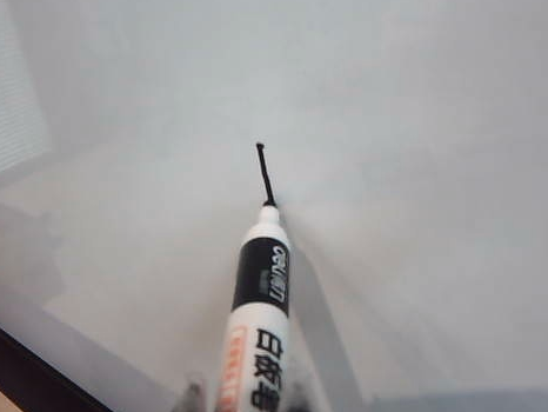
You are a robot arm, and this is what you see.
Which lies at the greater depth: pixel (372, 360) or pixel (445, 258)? Pixel (372, 360)
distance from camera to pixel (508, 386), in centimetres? Roughly 14.1 cm
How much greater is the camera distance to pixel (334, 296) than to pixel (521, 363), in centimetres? Roughly 3.9 cm
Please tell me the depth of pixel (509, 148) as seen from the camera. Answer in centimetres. Roughly 11.5 cm
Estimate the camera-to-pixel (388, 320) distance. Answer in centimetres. Roughly 16.1 cm
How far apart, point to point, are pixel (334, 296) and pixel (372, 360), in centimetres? Roughly 2.4 cm
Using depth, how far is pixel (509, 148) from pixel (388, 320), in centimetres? Roughly 6.8 cm
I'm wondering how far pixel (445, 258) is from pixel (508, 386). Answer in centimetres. Roughly 3.8 cm
